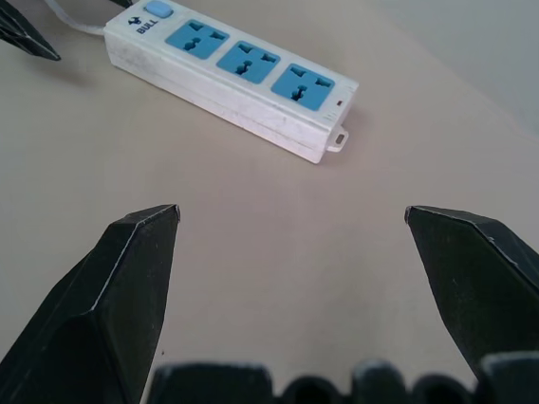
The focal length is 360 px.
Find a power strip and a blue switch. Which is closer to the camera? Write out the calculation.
Power strip: pixel (284, 98), depth ≈ 22.7 cm
Blue switch: pixel (157, 8), depth ≈ 25.8 cm
Comparison: 22.7 < 25.8
Answer: power strip
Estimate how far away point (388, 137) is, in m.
0.269
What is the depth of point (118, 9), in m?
0.306
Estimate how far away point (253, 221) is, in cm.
21.6
